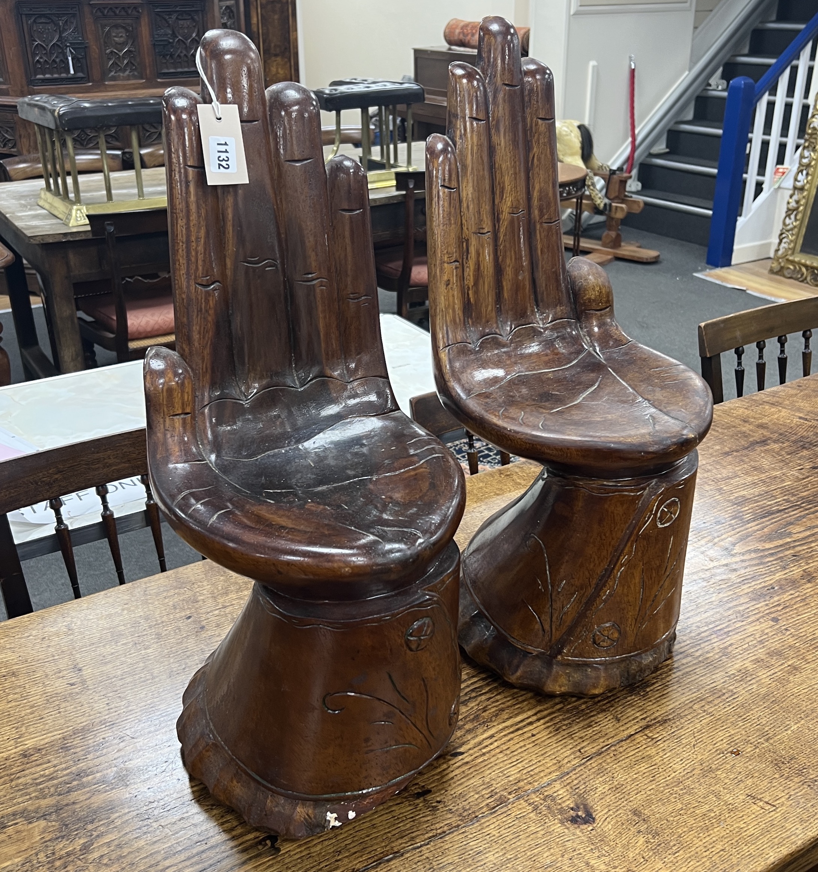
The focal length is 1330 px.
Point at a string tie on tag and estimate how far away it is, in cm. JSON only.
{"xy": [209, 85], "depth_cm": 114.0}
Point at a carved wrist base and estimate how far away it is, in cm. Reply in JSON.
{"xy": [325, 702], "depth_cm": 102.9}
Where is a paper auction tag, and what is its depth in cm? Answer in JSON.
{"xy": [222, 145], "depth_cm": 113.5}
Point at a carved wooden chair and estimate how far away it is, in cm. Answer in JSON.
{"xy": [297, 476], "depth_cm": 108.8}
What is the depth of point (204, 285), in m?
1.15
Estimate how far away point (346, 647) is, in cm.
101.1
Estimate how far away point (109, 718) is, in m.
1.18
